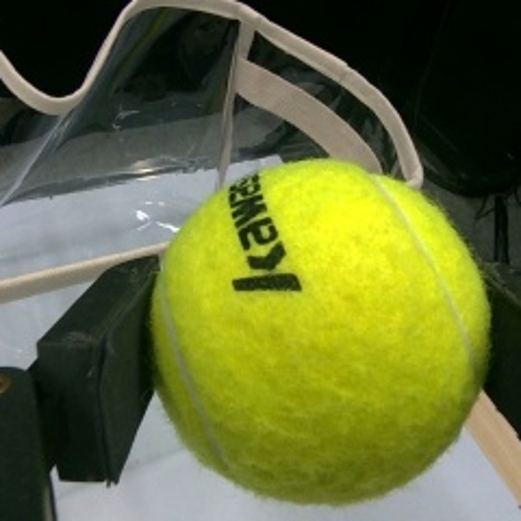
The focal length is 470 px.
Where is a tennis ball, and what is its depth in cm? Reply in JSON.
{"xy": [322, 313], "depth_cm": 6.9}
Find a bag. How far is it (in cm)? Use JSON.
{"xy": [198, 64], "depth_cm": 33.0}
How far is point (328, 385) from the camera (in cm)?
6.9
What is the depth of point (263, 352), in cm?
7.0
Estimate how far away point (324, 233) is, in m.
0.074
